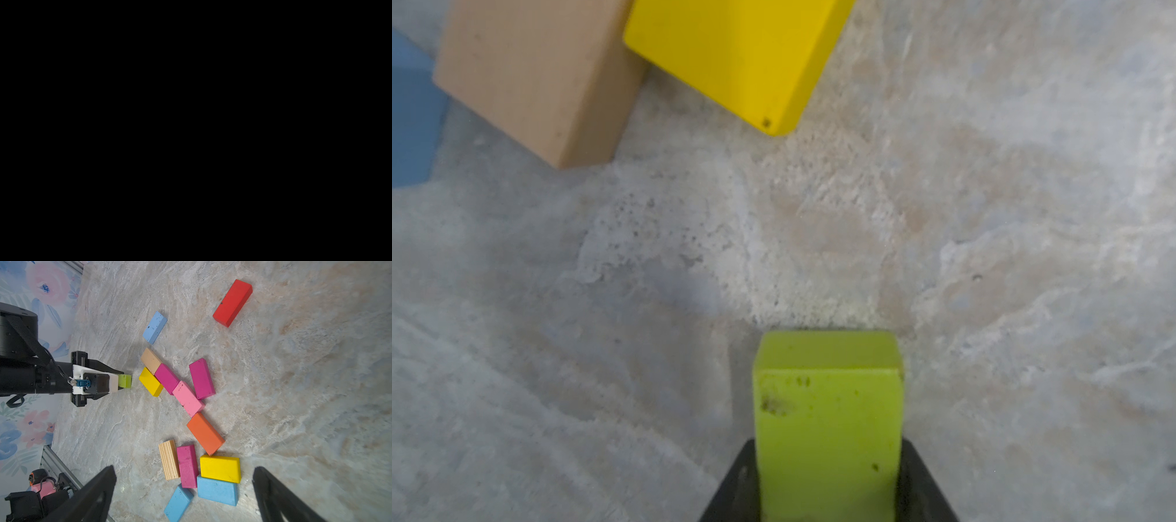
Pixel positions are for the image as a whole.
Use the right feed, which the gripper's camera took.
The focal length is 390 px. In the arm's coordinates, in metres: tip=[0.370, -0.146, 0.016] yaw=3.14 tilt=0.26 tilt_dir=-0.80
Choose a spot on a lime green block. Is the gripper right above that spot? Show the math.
Lime green block: pixel (826, 409)
Where the gripper would land: (830, 454)
Offset right in the picture ≈ 0.002 m
Offset up in the picture ≈ 0.024 m
Picture right, in the arm's axes = (cos(yaw), sin(yaw)) = (cos(3.14), sin(3.14)) = (-1.000, 0.002)
Picture up, in the arm's axes = (-sin(yaw), cos(yaw)) = (-0.002, -1.000)
Move = offset right * picture right + offset up * picture up = 0.002 * (-1.000, 0.002) + 0.024 * (-0.002, -1.000) = (-0.002, -0.024) m
Target = tip + move = (0.370, -0.146) + (-0.002, -0.024) = (0.368, -0.170) m
Distance to move = sqrt((-0.002)^2 + (-0.024)^2) = 0.024 m
Lined up (within 0.02 m)? 0.024 >= 0.02, so no
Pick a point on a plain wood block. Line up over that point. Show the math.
Plain wood block: pixel (540, 20)
Where the gripper would land: (830, 454)
Offset right in the picture ≈ -0.048 m
Offset up in the picture ≈ 0.090 m
Picture right, in the arm's axes = (cos(yaw), sin(yaw)) = (cos(3.14), sin(3.14)) = (-1.000, 0.002)
Picture up, in the arm's axes = (-sin(yaw), cos(yaw)) = (-0.002, -1.000)
Move = offset right * picture right + offset up * picture up = -0.048 * (-1.000, 0.002) + 0.090 * (-0.002, -1.000) = (0.048, -0.090) m
Target = tip + move = (0.370, -0.146) + (0.048, -0.090) = (0.418, -0.236) m
Distance to move = sqrt(0.048^2 + (-0.090)^2) = 0.102 m
Lined up to begin with (within 0.02 m)? 0.102 >= 0.02, so no
